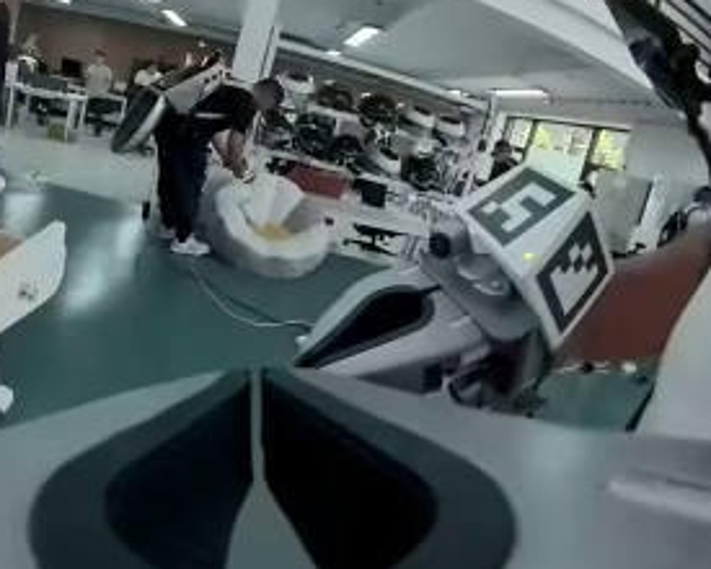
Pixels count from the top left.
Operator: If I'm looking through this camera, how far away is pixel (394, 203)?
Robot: Estimated at 4.085 m.
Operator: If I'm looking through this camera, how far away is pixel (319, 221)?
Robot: Estimated at 3.130 m.
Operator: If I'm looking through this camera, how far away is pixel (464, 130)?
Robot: Estimated at 3.392 m.
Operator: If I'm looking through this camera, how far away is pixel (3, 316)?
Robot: Estimated at 0.525 m.
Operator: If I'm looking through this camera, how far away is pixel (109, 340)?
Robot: Estimated at 1.527 m.
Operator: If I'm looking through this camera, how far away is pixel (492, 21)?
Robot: Estimated at 3.351 m.
